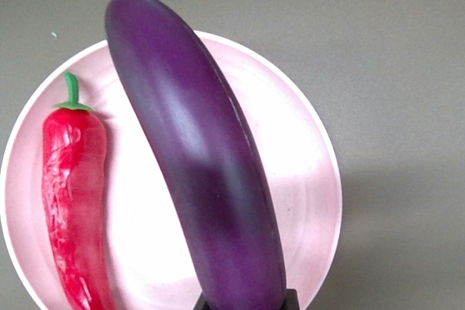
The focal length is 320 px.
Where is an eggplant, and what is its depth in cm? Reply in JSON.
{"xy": [184, 102], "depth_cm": 10.3}
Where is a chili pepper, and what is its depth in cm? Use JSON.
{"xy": [75, 141], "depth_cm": 17.8}
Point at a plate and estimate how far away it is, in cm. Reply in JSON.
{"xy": [154, 282], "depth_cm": 20.8}
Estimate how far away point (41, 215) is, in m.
0.195
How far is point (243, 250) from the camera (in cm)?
11.6
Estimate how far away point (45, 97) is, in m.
0.183
